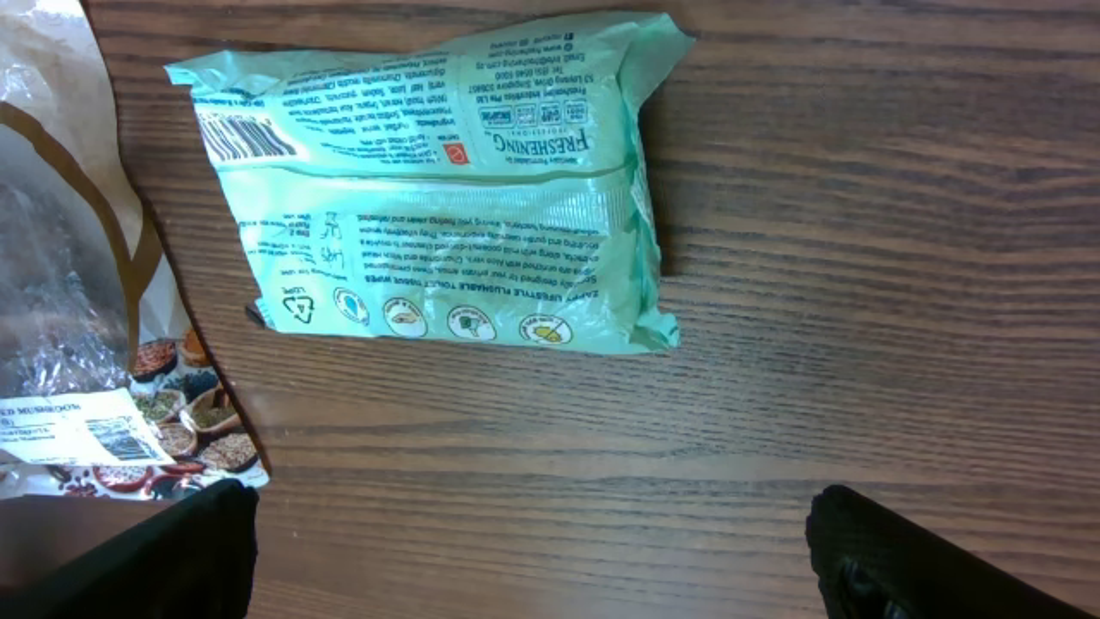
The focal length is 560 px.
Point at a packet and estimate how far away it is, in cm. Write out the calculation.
Position in the image: (446, 189)
Endpoints: (429, 49), (429, 339)
Size in pixels = 339 - 49 = 290 px
Actual size ≈ 6.8 cm
Depth = focal length × actual size / size in pixels = 560 × 6.8 / 290 = 13.1 cm
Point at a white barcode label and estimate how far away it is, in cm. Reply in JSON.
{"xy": [100, 437], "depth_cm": 19.0}
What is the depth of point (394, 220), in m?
0.131
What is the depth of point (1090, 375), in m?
0.138
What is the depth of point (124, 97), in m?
0.158
